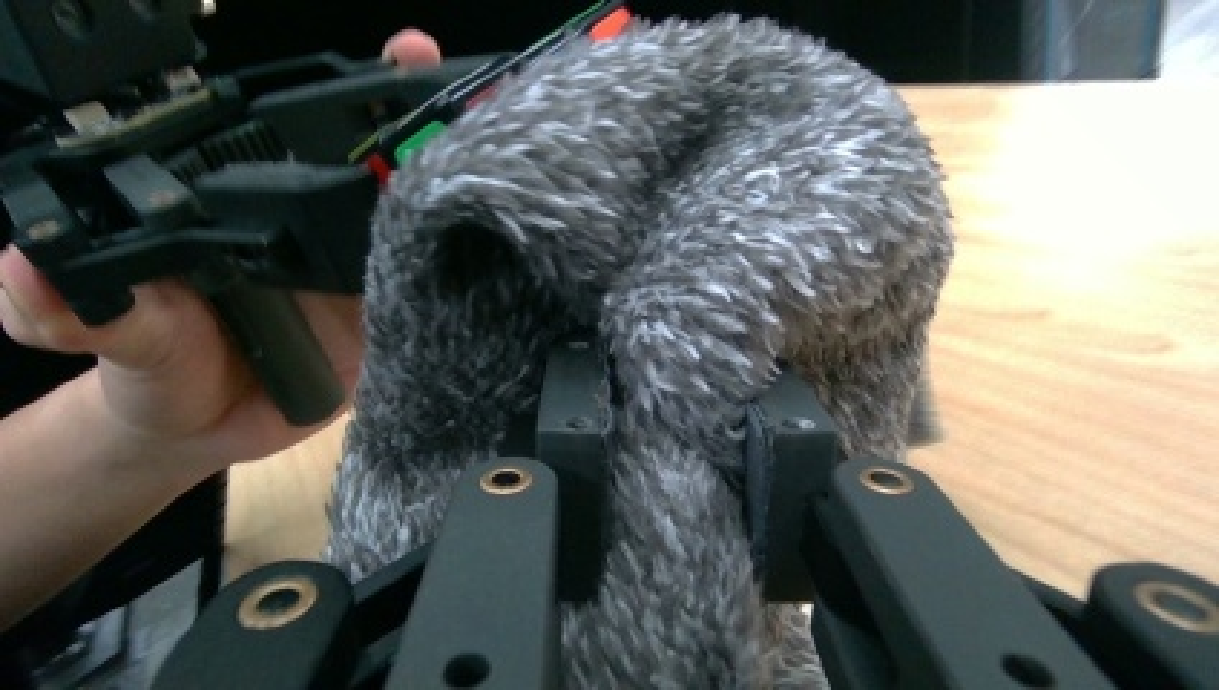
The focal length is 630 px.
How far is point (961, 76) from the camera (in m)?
1.230
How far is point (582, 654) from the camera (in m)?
0.075
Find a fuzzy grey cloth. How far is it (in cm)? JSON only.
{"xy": [679, 196], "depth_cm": 8.7}
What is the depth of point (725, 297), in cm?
7.9
